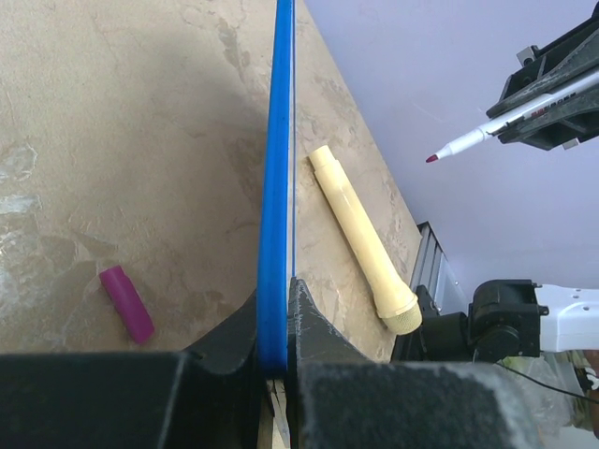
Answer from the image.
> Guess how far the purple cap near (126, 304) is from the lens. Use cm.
It's about 18.8 cm away.
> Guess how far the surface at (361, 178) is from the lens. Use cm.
It's about 53.4 cm away.
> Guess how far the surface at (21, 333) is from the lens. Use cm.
It's about 15.4 cm away.
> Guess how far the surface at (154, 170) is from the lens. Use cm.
It's about 23.9 cm away.
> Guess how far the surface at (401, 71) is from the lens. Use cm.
It's about 61.8 cm away.
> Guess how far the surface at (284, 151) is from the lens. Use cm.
It's about 8.9 cm away.
